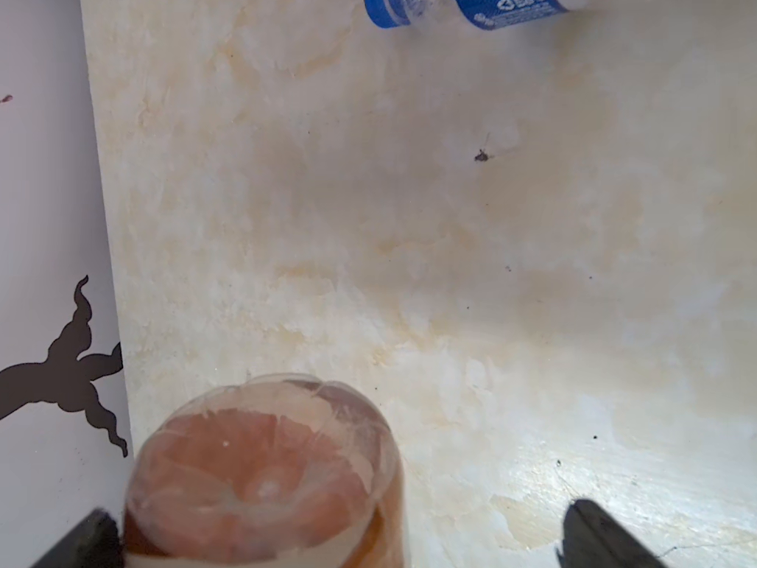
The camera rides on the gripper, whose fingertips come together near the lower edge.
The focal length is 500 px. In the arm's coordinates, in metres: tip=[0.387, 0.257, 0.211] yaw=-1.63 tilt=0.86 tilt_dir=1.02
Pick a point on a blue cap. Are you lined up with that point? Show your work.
Blue cap: pixel (379, 0)
Where the gripper would land if lowered vertically: (633, 328)
Error right in the picture ~ -0.119 m
Error up in the picture ~ 0.156 m
Picture right, in the arm's axes = (cos(yaw), sin(yaw)) = (cos(-1.63), sin(-1.63)) = (-0.059, -0.998)
Picture up, in the arm's axes = (-sin(yaw), cos(yaw)) = (0.998, -0.059)
Move = error right * picture right + error up * picture up = -0.119 * (-0.059, -0.998) + 0.156 * (0.998, -0.059) = (0.163, 0.110) m
New position = tip + move = (0.387, 0.257) + (0.163, 0.110) = (0.550, 0.367) m
Length of the move = sqrt(0.163**2 + 0.110**2) = 0.197 m
Lined up (within 0.02 m)? 0.197 >= 0.02, so no
